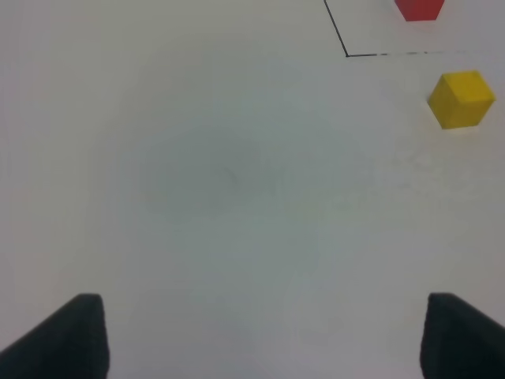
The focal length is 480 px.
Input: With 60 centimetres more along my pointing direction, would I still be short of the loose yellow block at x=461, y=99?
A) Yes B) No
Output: B
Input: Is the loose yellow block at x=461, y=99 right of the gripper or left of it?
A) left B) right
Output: B
